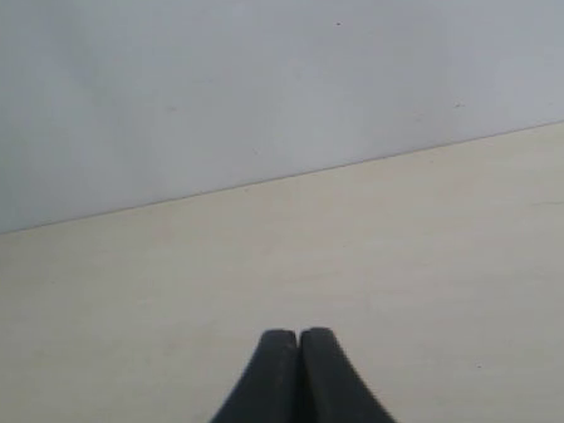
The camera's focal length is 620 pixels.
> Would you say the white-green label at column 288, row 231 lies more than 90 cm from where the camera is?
No white-green label visible.
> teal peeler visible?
No.
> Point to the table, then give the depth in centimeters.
column 494, row 252, 52 cm
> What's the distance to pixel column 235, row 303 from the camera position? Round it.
~60 cm.
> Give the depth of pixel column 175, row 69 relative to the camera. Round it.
~72 cm.
